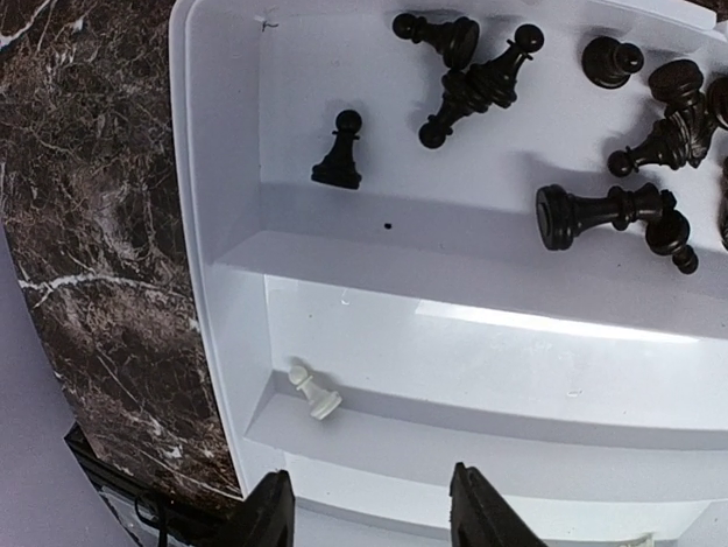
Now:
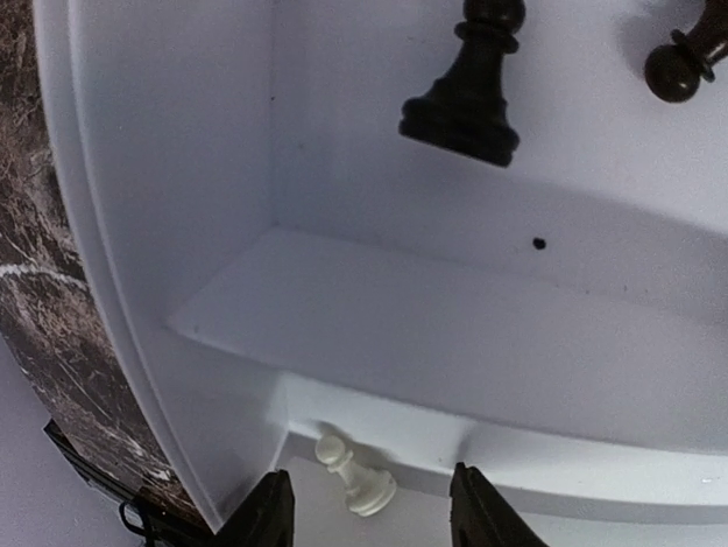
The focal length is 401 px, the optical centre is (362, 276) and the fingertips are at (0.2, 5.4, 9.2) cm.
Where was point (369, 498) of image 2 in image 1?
[322, 405]
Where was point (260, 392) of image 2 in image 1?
[256, 342]
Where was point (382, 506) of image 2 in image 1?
[331, 411]
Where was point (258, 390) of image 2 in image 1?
[254, 339]
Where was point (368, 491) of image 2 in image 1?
[322, 401]
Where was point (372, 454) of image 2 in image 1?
[324, 377]
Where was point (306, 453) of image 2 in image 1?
[284, 385]
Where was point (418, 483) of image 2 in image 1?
[358, 403]
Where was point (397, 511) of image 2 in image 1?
[346, 424]
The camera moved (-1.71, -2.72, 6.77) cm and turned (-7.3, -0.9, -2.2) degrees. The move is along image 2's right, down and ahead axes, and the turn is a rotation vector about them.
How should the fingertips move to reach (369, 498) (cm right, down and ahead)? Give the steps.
In image 1: (322, 405)
Lens distortion: too large to triangulate
Depth by eye ≈ 9.9 cm
Right of the camera ≈ 0.2 cm
Down from the camera ≈ 6.1 cm
Offset = (right, down, depth) - fingertips = (0.2, 6.1, 9.9) - (0.2, 5.4, 9.2) = (0.0, 0.7, 0.7) cm
Between the fingers? yes
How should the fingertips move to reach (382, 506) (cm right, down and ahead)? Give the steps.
In image 1: (331, 411)
Lens distortion: too large to triangulate
Depth by eye ≈ 9.9 cm
Right of the camera ≈ 0.6 cm
Down from the camera ≈ 6.4 cm
Offset = (right, down, depth) - fingertips = (0.6, 6.4, 9.9) - (0.2, 5.4, 9.2) = (0.4, 1.0, 0.7) cm
Between the fingers? maybe
